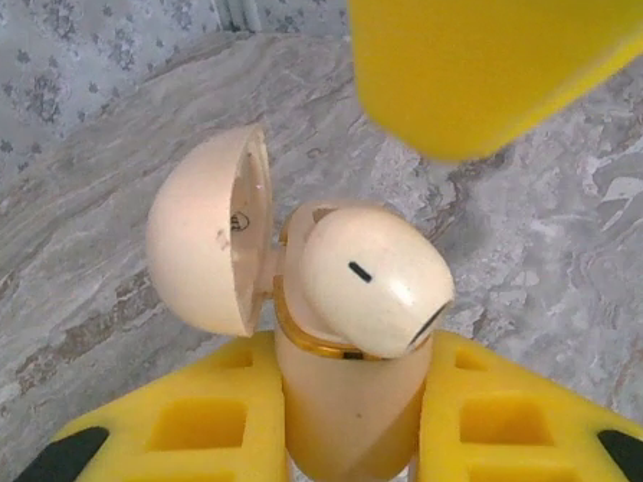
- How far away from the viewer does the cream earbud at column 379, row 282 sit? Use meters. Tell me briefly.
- Estimated at 0.060 meters.
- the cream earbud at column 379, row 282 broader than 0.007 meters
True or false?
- True
